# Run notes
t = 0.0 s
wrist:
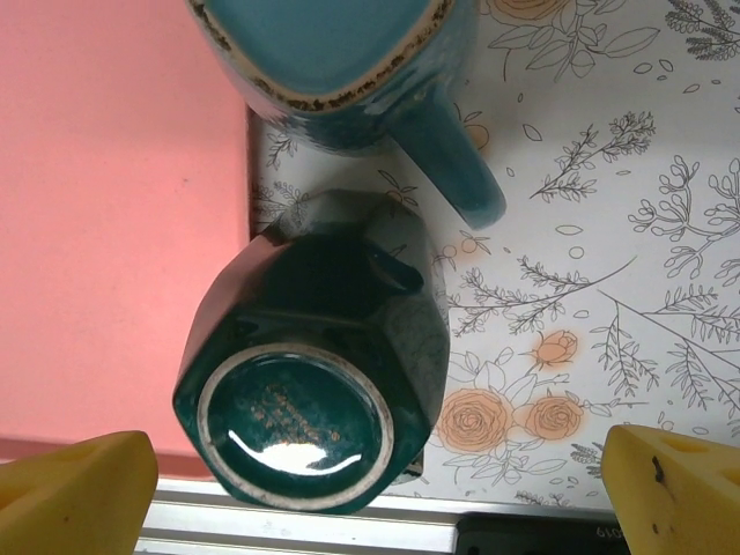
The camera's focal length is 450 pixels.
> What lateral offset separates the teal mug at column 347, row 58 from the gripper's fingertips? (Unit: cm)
Left: 0.6 cm
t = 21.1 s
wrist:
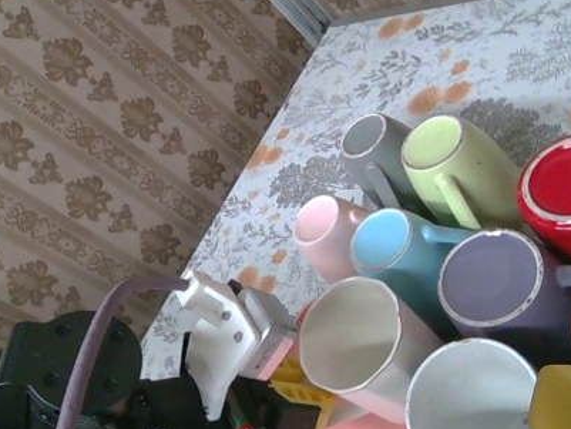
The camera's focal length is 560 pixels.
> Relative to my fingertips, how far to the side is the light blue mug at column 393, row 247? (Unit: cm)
Right: 11.2 cm
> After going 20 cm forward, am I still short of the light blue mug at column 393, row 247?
Yes
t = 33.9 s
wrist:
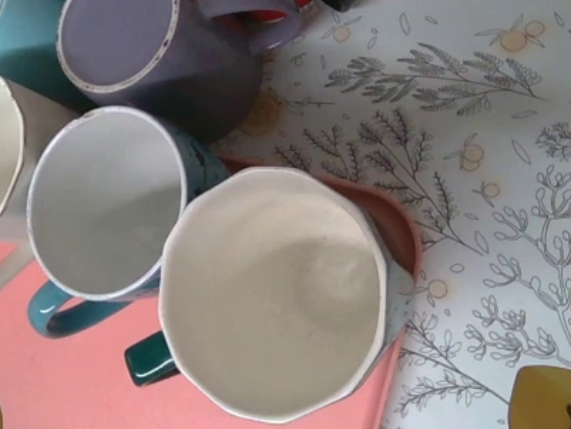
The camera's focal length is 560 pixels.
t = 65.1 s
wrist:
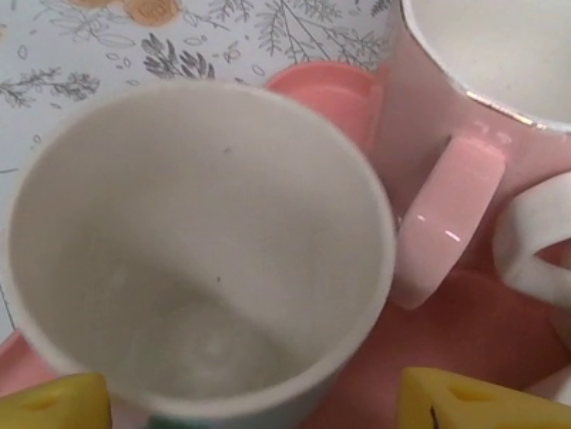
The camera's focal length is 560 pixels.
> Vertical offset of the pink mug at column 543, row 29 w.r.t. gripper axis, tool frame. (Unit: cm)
Up: 4.2 cm
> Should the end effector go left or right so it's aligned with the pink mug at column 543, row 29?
Right
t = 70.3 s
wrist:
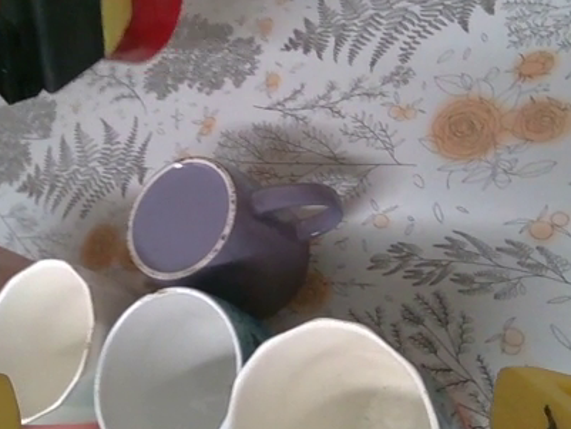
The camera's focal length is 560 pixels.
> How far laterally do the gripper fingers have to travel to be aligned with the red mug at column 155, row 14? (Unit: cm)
Left: 5.1 cm
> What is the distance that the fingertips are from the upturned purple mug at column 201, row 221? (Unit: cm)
21.2 cm
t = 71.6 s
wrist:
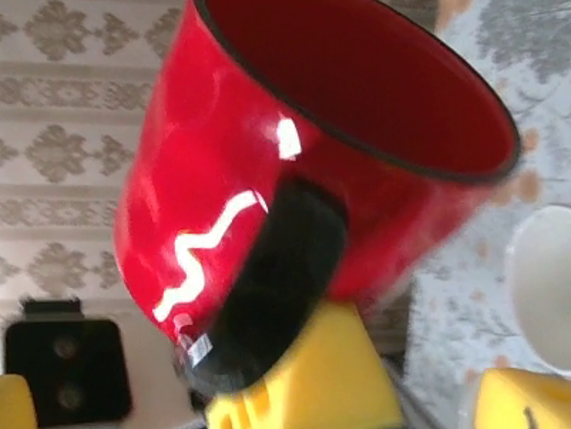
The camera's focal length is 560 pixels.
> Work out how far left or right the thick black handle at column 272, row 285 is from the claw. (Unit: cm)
Right: 0.4 cm
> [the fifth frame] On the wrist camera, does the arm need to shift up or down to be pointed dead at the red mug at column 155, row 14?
Up
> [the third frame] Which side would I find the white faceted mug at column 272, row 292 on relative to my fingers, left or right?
Right
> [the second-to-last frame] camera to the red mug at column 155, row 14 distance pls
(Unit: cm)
31.1 cm
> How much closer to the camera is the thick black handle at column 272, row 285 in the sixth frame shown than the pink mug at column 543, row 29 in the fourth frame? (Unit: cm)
6.8 cm
